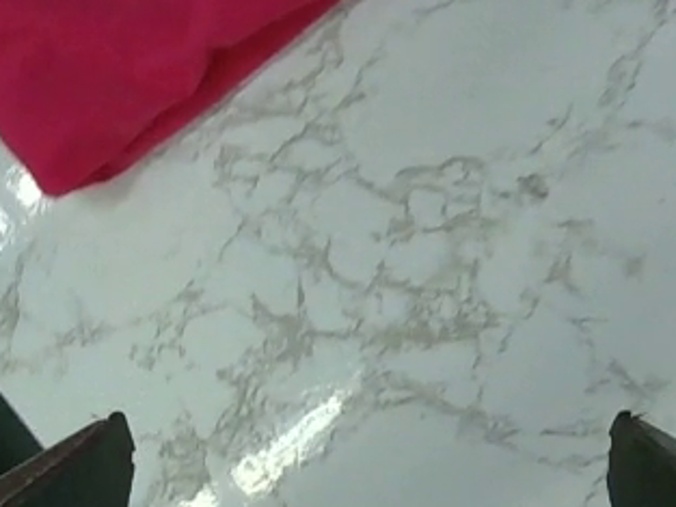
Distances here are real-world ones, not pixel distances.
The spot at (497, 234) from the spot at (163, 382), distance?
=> 5.9 in
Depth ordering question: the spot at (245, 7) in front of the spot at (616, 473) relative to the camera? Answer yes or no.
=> No
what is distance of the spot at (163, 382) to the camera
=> 13.8 in
